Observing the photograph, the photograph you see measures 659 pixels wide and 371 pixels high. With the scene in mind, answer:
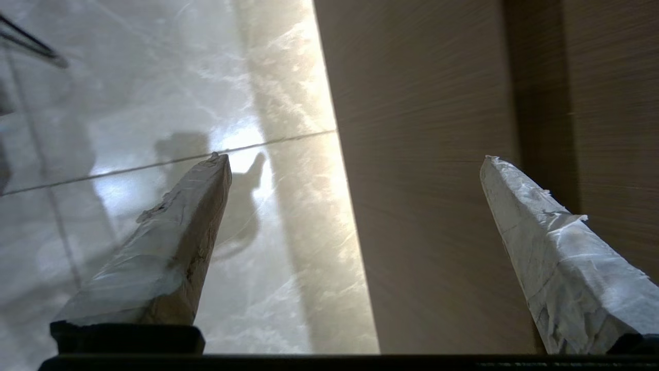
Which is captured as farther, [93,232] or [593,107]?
[93,232]

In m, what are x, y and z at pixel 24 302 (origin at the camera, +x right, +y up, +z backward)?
(-0.478, -0.179, -0.521)

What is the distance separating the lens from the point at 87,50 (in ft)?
1.695

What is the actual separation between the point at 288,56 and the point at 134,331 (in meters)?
0.604

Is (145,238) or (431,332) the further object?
(431,332)

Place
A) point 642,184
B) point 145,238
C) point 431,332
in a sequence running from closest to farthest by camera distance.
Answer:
point 145,238 < point 642,184 < point 431,332

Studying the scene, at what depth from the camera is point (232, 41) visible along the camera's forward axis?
57.5cm

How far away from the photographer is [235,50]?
1.895 feet

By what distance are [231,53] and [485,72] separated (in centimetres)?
50.3

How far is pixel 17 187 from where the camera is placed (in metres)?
0.506

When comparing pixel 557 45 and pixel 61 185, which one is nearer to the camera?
pixel 557 45

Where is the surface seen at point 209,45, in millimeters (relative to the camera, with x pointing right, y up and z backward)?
(-205, 241, -565)

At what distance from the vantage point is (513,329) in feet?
0.662

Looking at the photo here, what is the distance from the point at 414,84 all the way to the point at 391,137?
0.060 m

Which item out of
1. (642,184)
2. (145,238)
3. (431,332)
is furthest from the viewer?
(431,332)

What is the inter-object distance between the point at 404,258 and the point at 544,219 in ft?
0.788

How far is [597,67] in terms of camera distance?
12.5 centimetres

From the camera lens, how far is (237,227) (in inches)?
23.68

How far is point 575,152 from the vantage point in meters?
0.141

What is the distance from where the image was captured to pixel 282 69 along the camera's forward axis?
0.602 metres

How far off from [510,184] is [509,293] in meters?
0.123

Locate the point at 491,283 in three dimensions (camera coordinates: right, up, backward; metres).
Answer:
(0.103, -0.061, -0.211)

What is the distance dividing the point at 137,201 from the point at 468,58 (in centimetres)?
55.0
